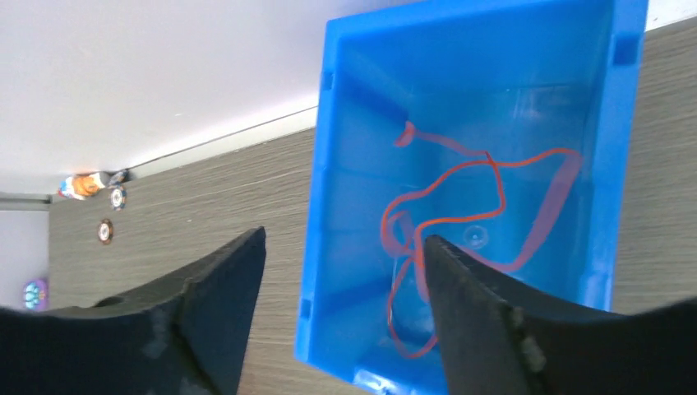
So is the blue bin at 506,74 left of the fingers, or right of them?
right
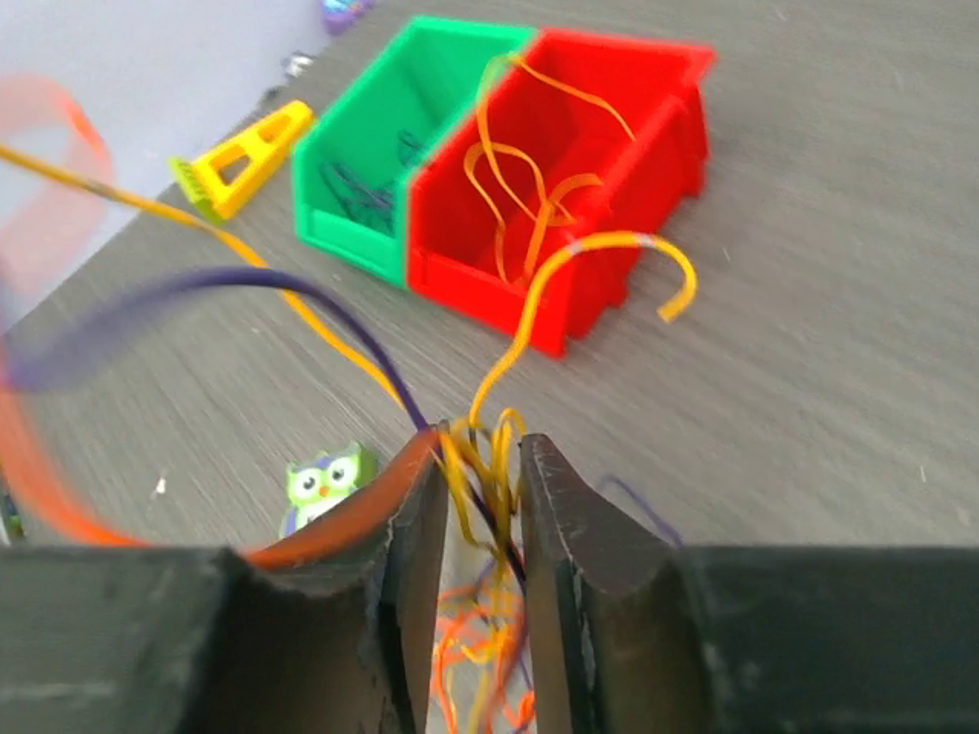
So is the owl toy at 335,474 left of the fingers, or right of them?
left
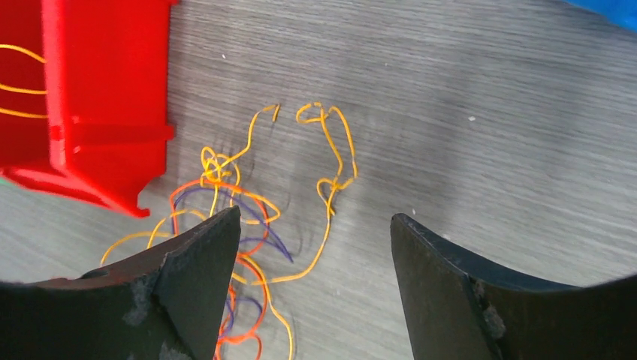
So is the red bin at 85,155 left of the fingers, or right of them?
left
